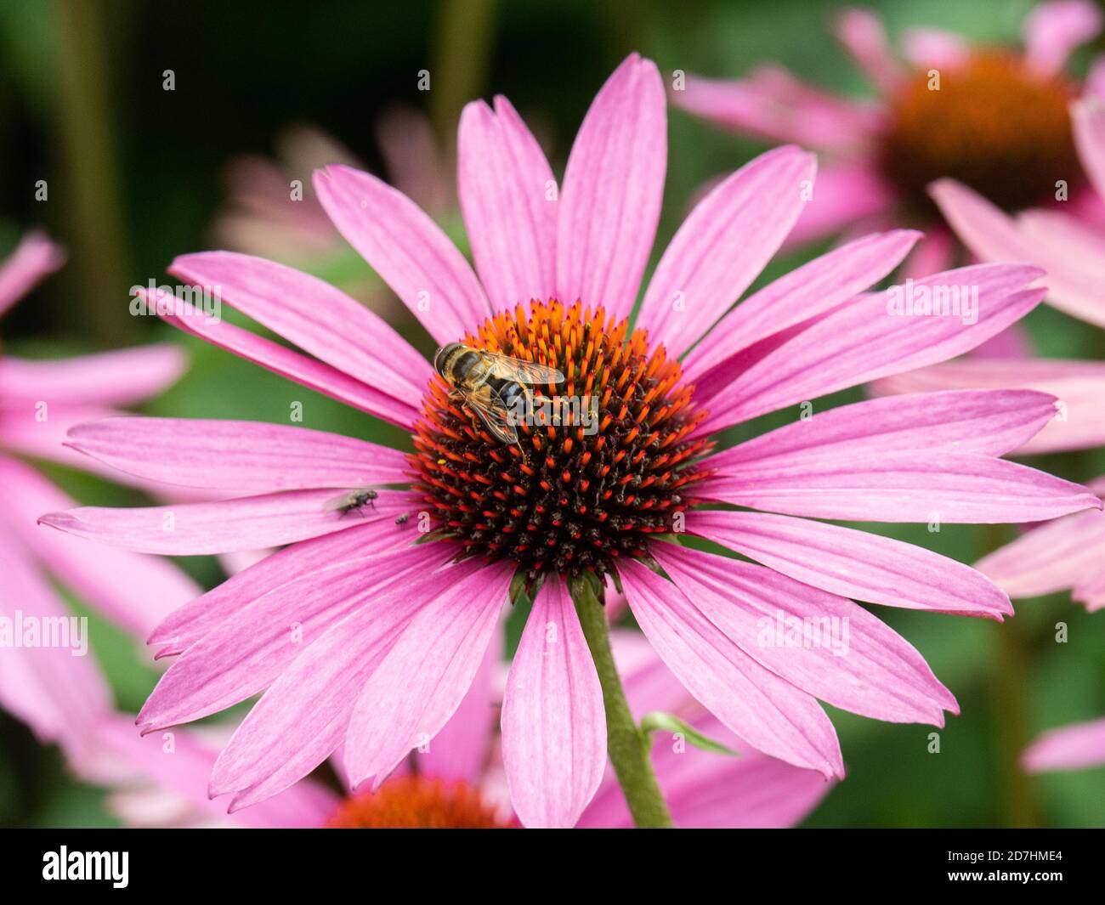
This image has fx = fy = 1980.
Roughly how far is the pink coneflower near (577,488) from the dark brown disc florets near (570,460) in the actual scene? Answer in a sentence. distance from the pink coneflower near (577,488) to the dark brown disc florets near (570,460) is roughly 4 millimetres
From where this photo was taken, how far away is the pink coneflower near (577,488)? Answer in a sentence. The distance between the camera and the pink coneflower near (577,488) comes out to 209 millimetres.
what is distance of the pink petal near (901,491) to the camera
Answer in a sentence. The pink petal near (901,491) is at a depth of 191 millimetres.
